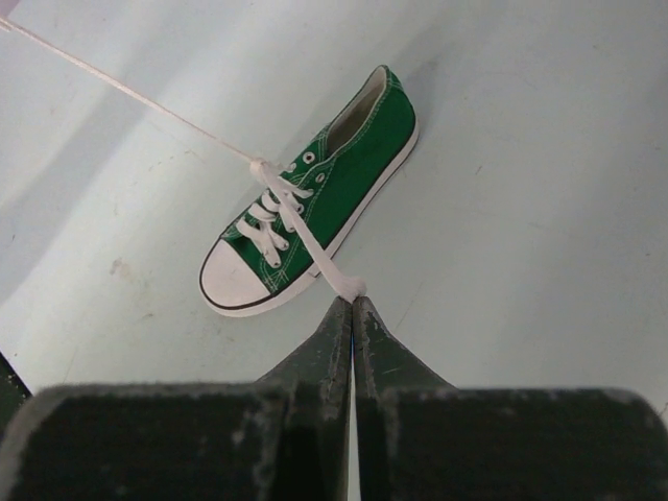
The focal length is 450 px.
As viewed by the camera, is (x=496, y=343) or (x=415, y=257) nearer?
(x=496, y=343)

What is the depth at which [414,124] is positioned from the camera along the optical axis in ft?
1.35

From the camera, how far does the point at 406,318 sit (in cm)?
39.6

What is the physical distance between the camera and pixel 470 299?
383 mm

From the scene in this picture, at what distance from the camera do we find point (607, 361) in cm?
34.5

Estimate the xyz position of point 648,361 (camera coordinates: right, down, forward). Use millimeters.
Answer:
(246, 87, 337)

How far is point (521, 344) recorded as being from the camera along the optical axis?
365mm

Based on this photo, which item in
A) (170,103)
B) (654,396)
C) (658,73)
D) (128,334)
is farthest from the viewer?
(170,103)

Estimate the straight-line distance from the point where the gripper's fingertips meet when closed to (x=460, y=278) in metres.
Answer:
0.26

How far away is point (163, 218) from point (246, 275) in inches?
5.80

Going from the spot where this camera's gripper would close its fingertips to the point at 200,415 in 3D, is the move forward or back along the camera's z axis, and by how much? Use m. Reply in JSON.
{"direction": "back", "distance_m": 0.115}

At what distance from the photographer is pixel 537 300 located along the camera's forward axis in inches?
14.48

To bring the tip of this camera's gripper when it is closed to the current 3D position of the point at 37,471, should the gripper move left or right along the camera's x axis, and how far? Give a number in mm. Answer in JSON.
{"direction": "left", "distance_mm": 27}

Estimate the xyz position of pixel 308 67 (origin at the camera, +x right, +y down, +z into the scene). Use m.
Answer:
(-0.026, -0.192, 0.471)

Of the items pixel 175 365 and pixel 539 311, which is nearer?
pixel 539 311

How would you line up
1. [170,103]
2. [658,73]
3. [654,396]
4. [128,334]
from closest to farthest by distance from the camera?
[654,396] → [658,73] → [128,334] → [170,103]

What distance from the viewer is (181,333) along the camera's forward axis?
0.46 m

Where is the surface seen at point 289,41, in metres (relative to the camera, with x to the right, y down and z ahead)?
(-0.047, -0.225, 0.483)

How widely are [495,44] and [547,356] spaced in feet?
0.95

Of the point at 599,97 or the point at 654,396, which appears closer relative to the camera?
the point at 654,396

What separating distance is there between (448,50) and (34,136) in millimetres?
499

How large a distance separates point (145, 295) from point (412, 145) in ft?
1.02

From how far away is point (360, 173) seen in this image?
1.290 feet

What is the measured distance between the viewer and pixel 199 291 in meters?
0.46

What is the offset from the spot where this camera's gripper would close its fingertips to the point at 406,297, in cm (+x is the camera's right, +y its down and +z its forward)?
(5.9, 2.4, 24.9)

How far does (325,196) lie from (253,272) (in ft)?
0.30

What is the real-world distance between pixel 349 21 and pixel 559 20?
0.20 m
